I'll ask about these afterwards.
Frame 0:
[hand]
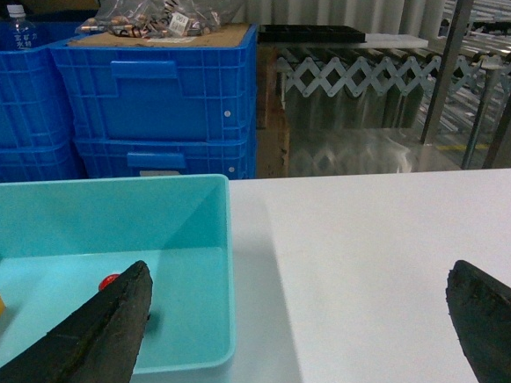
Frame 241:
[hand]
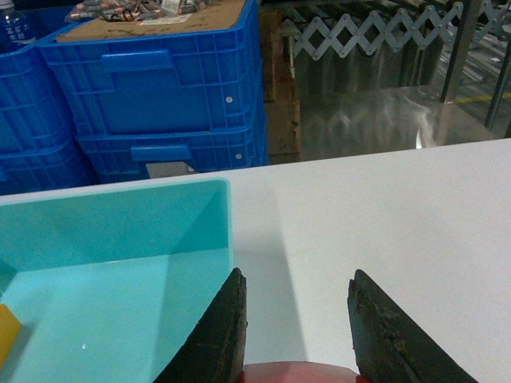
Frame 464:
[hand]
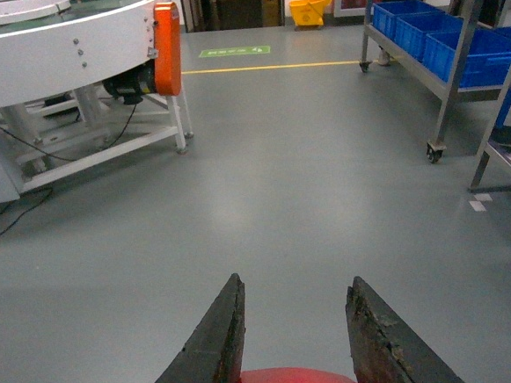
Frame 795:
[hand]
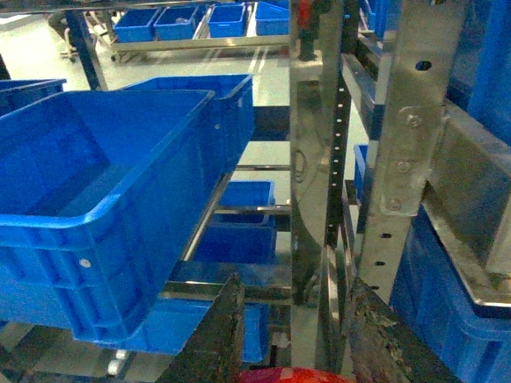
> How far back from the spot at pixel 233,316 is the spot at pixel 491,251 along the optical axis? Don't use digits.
sixteen centimetres
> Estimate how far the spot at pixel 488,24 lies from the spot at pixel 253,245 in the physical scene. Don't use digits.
eighty-one centimetres
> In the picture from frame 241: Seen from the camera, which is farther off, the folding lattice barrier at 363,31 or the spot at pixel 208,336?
the folding lattice barrier at 363,31
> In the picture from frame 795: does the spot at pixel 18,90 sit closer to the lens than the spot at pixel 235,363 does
nope
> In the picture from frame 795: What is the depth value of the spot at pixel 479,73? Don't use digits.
thirty centimetres
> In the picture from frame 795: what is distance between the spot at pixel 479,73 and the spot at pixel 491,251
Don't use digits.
sixteen centimetres
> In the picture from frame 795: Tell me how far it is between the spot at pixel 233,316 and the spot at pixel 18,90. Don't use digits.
one hundred fourteen centimetres
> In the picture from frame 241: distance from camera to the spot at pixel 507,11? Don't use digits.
one hundred thirty-four centimetres
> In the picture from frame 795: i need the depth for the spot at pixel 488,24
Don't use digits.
twenty-eight centimetres
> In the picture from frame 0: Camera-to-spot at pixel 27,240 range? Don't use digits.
forty-one centimetres
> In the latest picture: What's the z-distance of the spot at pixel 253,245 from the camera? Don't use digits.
one hundred one centimetres
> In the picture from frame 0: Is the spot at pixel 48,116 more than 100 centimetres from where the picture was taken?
nope
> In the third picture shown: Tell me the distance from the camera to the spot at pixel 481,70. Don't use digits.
one hundred sixty-one centimetres
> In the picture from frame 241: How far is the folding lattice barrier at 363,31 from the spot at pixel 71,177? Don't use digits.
one hundred twenty centimetres
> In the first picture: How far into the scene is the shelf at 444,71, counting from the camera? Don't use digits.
one hundred twenty-three centimetres
